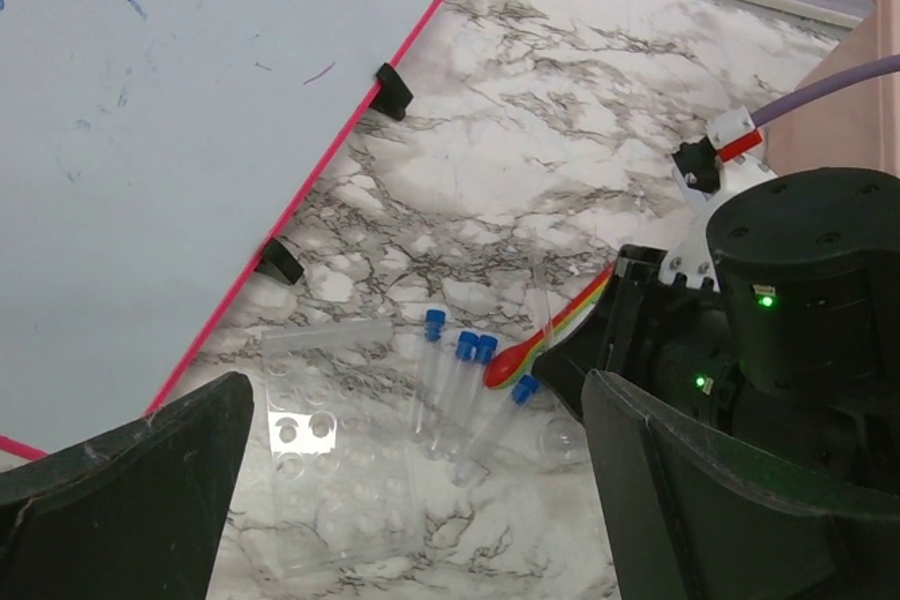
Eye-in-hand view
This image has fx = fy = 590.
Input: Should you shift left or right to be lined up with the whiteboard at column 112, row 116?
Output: left
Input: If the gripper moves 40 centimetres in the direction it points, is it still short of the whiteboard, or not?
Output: no
